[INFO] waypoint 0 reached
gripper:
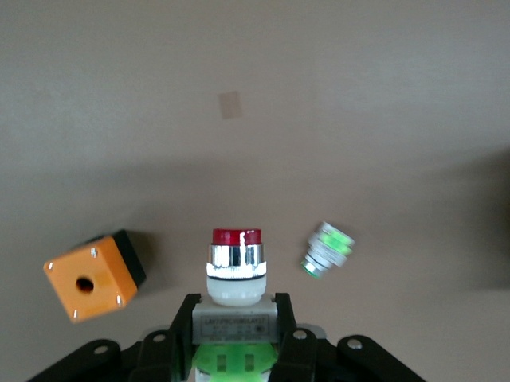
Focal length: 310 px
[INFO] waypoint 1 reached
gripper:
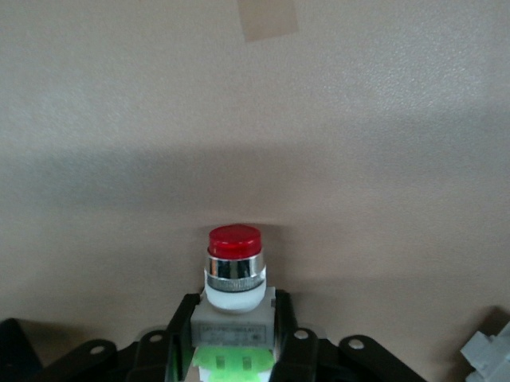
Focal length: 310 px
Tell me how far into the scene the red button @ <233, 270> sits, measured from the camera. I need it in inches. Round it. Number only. 5
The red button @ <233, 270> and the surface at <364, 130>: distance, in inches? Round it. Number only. 3
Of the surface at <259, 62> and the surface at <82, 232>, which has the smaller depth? surface at <259, 62>
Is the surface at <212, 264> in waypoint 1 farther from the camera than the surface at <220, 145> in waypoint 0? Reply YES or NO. NO
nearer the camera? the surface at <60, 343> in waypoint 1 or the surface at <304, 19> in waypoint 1 surface at <304, 19> in waypoint 1
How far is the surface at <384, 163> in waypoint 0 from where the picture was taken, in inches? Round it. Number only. 15
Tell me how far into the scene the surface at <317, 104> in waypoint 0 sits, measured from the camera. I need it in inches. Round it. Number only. 14
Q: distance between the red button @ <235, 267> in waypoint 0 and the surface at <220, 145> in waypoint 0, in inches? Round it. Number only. 10
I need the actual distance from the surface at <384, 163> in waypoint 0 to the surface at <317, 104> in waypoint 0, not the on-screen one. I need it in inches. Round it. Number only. 4
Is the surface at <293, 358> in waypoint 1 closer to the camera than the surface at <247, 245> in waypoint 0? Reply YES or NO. YES
